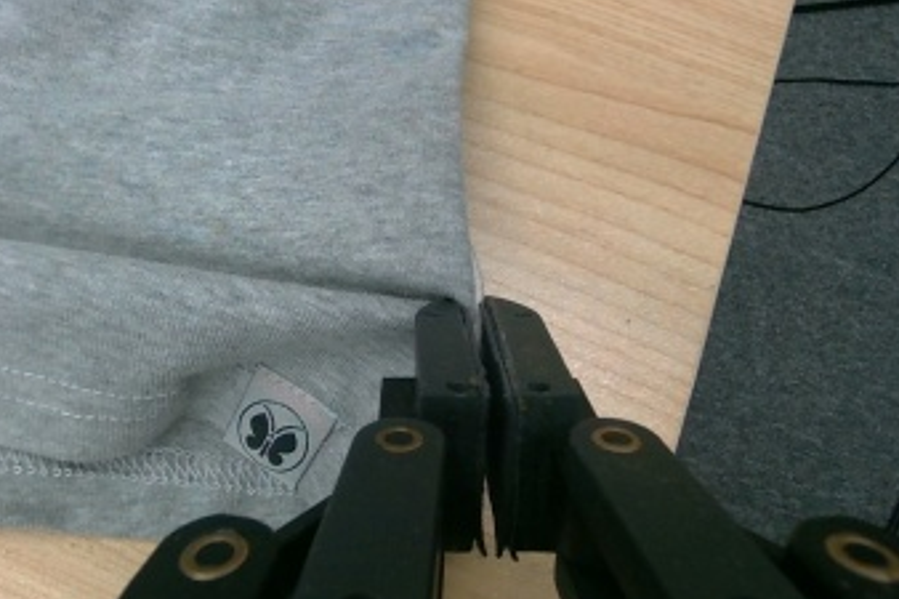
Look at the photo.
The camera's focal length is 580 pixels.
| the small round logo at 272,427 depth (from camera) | 112 mm |
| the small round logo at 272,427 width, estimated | 13 mm |
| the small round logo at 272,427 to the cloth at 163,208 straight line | 55 mm |
